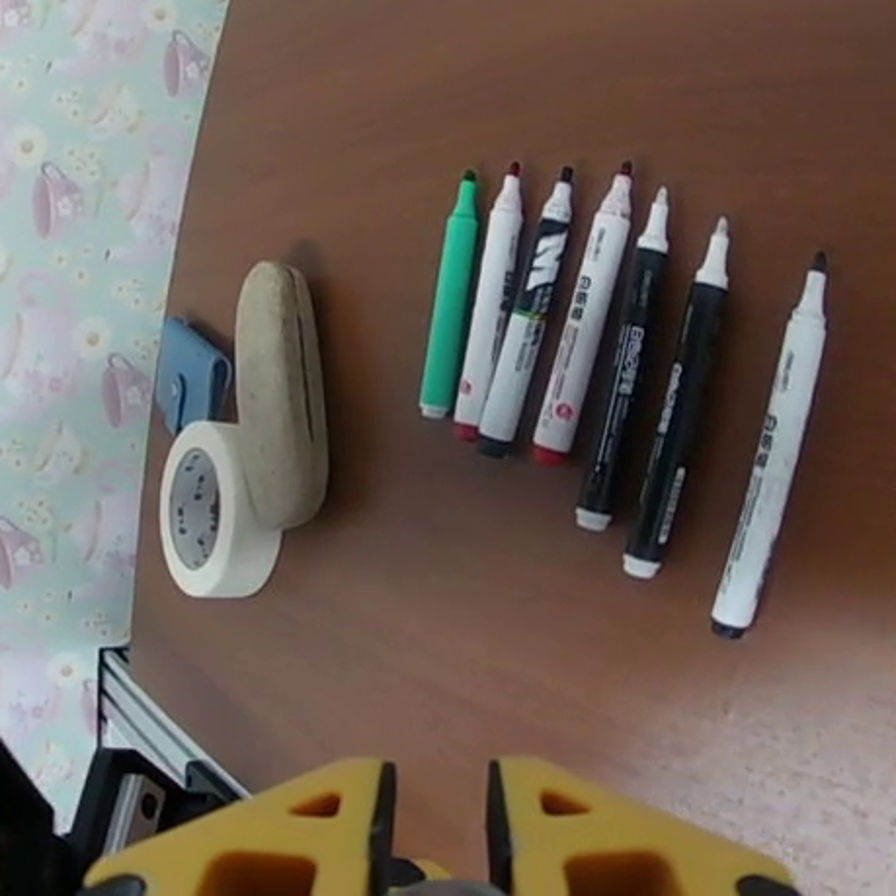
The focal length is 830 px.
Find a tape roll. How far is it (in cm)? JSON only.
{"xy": [223, 551], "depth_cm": 48.3}
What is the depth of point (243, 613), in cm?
53.0
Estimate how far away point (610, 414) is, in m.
0.320
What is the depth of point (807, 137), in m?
0.284
